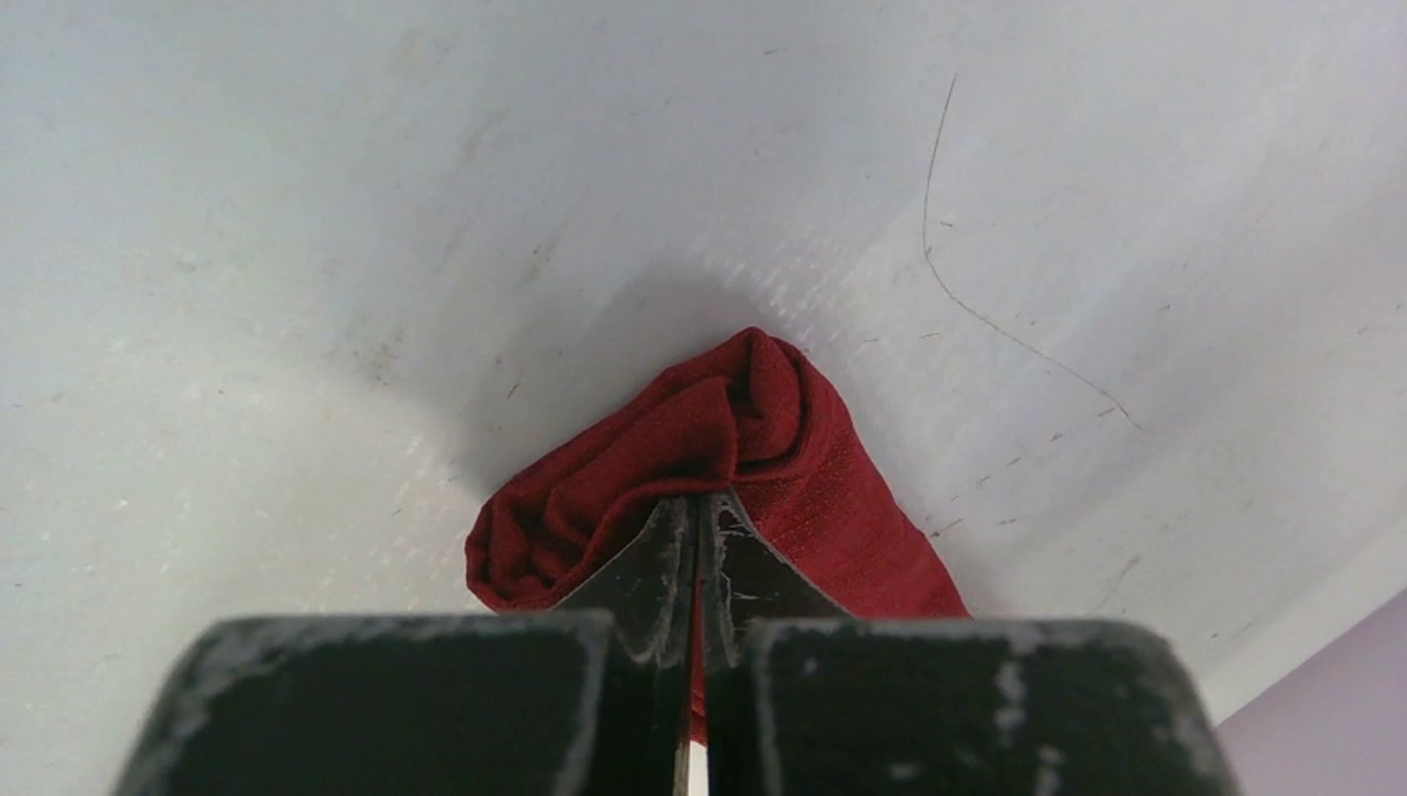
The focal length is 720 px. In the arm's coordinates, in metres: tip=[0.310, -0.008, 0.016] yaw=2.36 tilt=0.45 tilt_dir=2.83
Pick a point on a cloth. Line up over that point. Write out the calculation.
Cloth: pixel (735, 422)
Spot straight below the gripper: (683, 459)
Gap right in the picture ~ 0.006 m
Gap up in the picture ~ 0.016 m
Picture right, in the arm's axes = (cos(yaw), sin(yaw)) = (cos(2.36), sin(2.36)) = (-0.710, 0.704)
Picture up, in the arm's axes = (-sin(yaw), cos(yaw)) = (-0.704, -0.710)
Move = gap right * picture right + gap up * picture up = 0.006 * (-0.710, 0.704) + 0.016 * (-0.704, -0.710) = (-0.016, -0.007) m
New position = tip + move = (0.310, -0.008) + (-0.016, -0.007) = (0.294, -0.015) m
Distance to move = sqrt((-0.016)**2 + (-0.007)**2) = 0.017 m
Lined up to begin with (within 0.02 m)? 0.017 < 0.02, so yes
